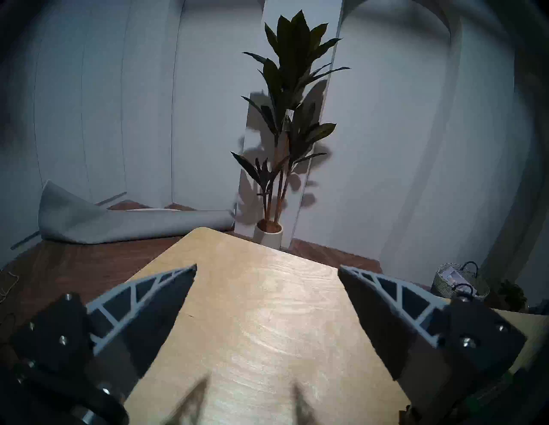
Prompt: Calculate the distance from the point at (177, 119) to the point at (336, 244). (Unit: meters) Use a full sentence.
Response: From the point at (177, 119) to the point at (336, 244) it is 1.80 metres.

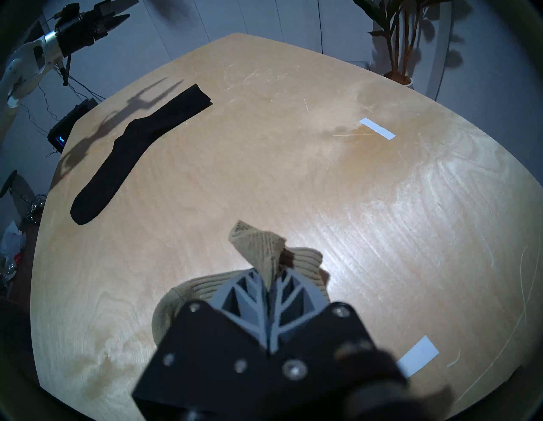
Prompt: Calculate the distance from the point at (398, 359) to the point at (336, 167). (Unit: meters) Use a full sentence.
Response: From the point at (398, 359) to the point at (336, 167) it is 0.16 metres.

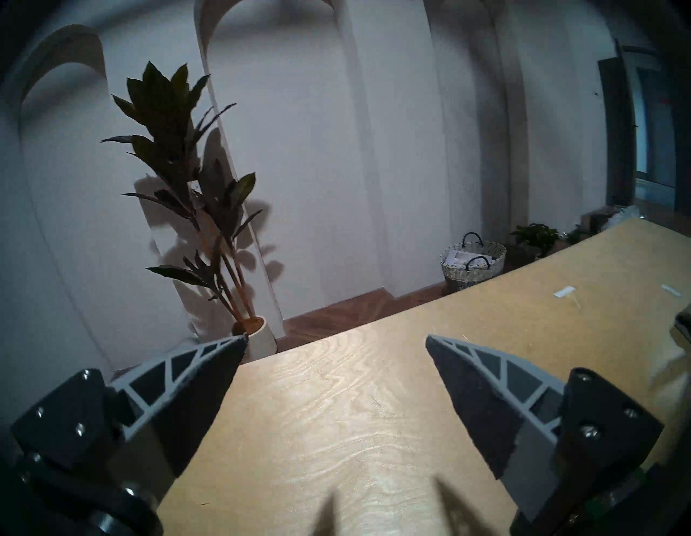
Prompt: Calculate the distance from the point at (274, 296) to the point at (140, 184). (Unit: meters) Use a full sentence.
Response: From the point at (274, 296) to the point at (140, 184) it is 0.98 metres.

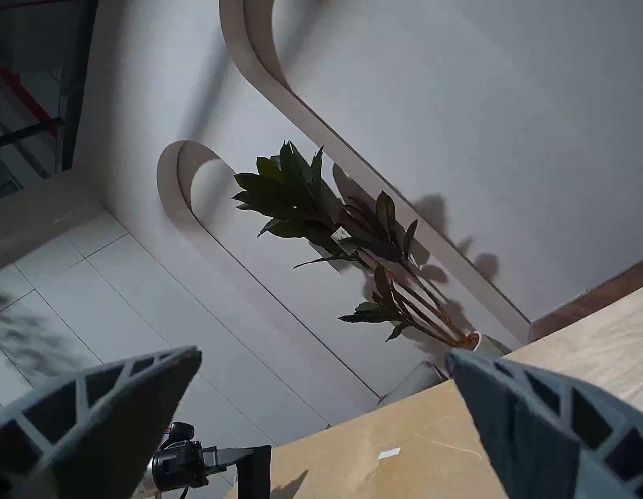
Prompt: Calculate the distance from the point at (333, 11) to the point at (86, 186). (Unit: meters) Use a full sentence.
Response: From the point at (333, 11) to the point at (86, 186) it is 2.41 metres.

